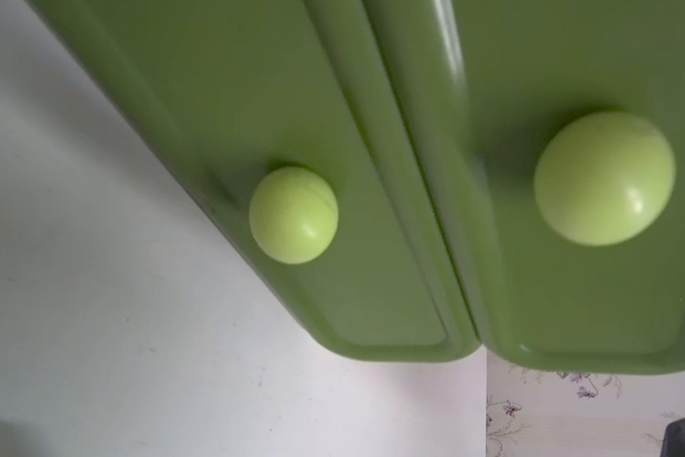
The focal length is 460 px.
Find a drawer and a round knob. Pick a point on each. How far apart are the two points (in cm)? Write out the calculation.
Drawer: pixel (239, 70), depth ≈ 9.9 cm
Round knob: pixel (605, 173), depth ≈ 8.6 cm
Difference across the image ≈ 7.5 cm
Depth difference = 9.9 - 8.6 = 1.3 cm
Total distance = sqrt(difference across the image^2 + depth difference^2) = sqrt(7.5^2 + 1.3^2) = 7.6 cm
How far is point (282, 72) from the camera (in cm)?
9.7
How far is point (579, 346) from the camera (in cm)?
15.1
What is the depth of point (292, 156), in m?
0.115
